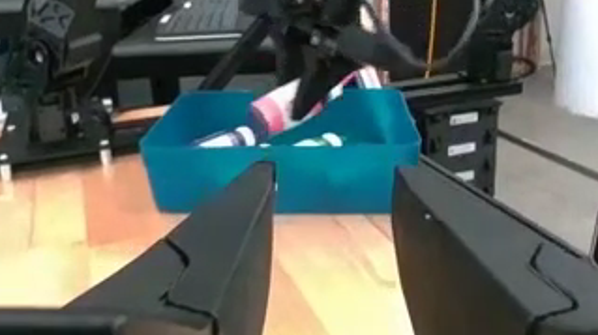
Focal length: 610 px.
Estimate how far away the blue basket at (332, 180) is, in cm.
54.6
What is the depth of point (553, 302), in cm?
6.0
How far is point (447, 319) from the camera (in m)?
0.080
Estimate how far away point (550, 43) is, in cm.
348.4
